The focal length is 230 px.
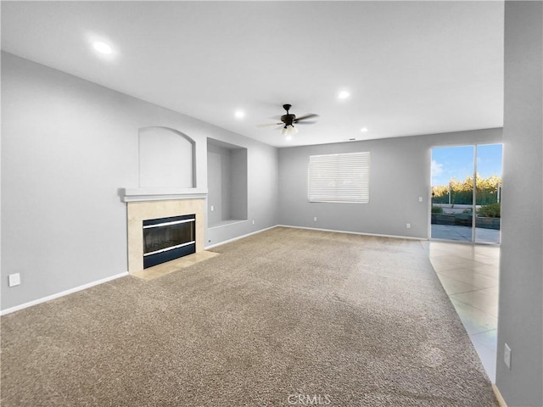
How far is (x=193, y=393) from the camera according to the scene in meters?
1.50

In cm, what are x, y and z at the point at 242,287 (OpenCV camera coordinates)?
(-41, 116, 317)

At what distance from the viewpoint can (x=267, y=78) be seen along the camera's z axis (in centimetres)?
301

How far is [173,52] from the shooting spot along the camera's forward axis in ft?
8.07

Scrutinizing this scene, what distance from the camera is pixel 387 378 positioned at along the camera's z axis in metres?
1.62

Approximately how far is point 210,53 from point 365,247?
4.86 metres

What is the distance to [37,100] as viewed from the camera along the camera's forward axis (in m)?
2.66

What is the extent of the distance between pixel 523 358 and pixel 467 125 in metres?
5.60

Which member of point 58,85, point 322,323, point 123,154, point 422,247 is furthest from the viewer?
point 422,247

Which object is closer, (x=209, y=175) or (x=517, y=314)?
(x=517, y=314)

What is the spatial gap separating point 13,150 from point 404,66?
4491mm

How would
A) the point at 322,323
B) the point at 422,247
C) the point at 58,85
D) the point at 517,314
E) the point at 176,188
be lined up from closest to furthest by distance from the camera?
the point at 517,314 → the point at 322,323 → the point at 58,85 → the point at 176,188 → the point at 422,247

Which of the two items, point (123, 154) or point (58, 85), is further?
point (123, 154)

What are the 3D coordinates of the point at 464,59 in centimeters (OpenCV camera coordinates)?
(214, -159, 254)

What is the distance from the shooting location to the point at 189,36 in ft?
7.21

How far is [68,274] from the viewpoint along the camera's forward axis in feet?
9.67

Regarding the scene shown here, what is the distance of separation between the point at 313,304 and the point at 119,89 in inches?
159

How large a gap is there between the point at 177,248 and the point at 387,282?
12.2ft

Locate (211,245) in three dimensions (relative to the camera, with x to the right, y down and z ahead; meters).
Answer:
(-1.39, 0.98, 5.33)

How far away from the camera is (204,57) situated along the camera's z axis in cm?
254

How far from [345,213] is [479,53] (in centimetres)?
509

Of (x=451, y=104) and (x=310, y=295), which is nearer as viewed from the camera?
(x=310, y=295)

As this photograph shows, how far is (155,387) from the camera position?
1549 mm
